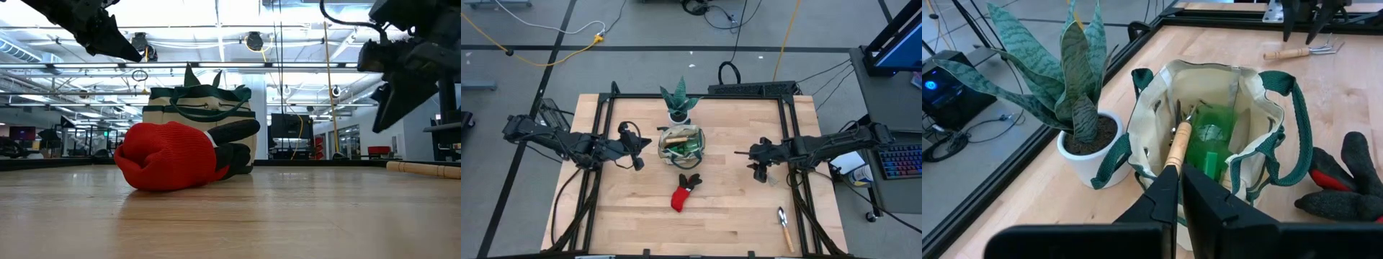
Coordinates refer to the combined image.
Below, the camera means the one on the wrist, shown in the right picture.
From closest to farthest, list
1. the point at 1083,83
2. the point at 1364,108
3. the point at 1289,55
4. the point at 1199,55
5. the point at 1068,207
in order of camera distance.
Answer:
1. the point at 1083,83
2. the point at 1068,207
3. the point at 1364,108
4. the point at 1289,55
5. the point at 1199,55

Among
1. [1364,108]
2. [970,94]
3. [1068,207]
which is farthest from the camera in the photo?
[970,94]

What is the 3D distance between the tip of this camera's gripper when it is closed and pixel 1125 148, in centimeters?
9.8

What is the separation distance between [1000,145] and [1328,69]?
82.16 inches

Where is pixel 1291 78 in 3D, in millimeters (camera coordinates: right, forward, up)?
(146, 245, 57)

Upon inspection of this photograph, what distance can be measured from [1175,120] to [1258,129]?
10.8 cm

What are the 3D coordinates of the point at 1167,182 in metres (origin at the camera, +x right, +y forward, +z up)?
(0.005, 0.083, -0.018)

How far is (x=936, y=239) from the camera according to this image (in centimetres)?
31.3

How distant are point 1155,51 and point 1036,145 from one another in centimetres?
36.6

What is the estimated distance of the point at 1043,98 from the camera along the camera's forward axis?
0.850 ft

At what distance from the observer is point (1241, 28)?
0.616 metres

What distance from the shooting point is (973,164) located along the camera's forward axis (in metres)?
1.723

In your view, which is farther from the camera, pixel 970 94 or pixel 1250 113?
pixel 970 94

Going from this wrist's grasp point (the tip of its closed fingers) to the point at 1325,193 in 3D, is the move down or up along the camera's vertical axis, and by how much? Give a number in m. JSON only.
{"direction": "down", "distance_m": 0.045}

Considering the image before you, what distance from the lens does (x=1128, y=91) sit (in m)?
0.500

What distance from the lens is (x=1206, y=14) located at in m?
0.689

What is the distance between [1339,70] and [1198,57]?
0.279 metres

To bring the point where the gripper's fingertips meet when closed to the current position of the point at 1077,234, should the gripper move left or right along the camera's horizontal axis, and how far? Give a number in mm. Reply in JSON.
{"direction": "left", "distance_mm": 22}

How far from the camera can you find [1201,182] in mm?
83

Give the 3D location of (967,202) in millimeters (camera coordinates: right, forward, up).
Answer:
(-281, 347, -107)

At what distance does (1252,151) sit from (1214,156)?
0.179 feet

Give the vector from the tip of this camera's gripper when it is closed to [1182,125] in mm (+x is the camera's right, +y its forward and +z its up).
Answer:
(23, 170, 26)

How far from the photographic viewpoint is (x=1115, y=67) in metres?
0.558

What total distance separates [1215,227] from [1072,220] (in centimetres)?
30.2

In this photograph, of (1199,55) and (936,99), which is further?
(936,99)

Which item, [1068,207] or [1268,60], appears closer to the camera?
[1068,207]

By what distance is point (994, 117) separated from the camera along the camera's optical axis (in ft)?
6.905
